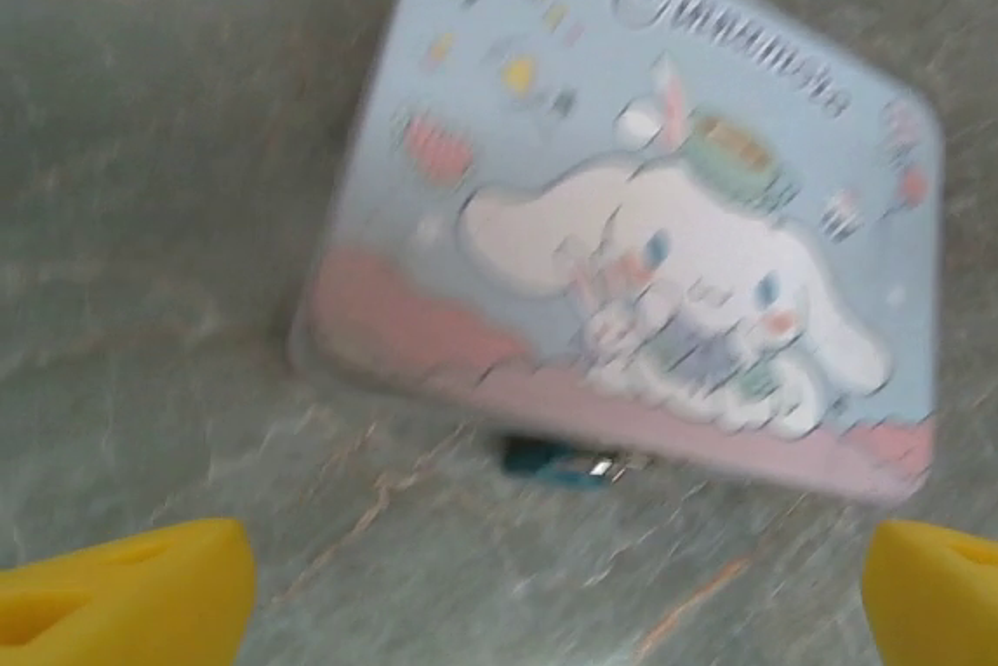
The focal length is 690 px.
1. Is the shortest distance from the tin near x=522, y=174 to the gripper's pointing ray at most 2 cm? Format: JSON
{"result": false}
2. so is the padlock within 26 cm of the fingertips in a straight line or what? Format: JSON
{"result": true}
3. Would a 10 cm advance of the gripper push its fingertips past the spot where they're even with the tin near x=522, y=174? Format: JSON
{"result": true}
